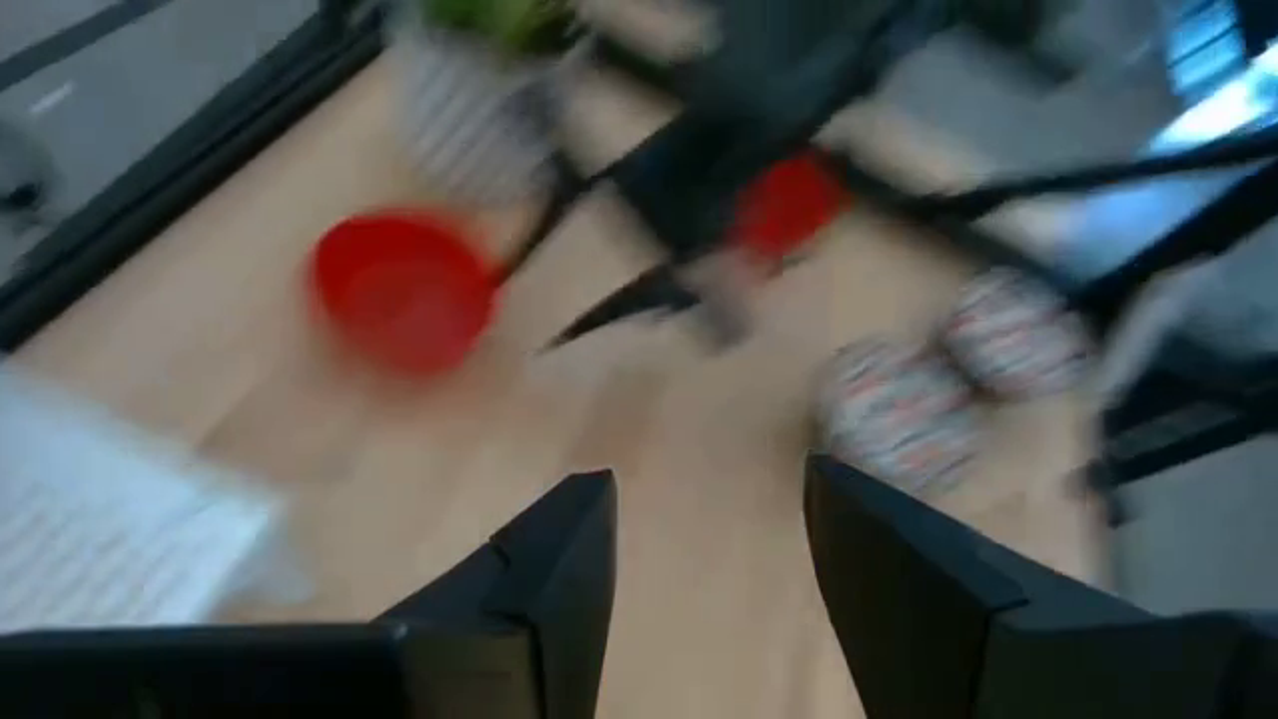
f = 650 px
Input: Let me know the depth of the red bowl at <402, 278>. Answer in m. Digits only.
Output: 0.456
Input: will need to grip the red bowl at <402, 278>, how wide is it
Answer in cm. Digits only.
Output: 10.5
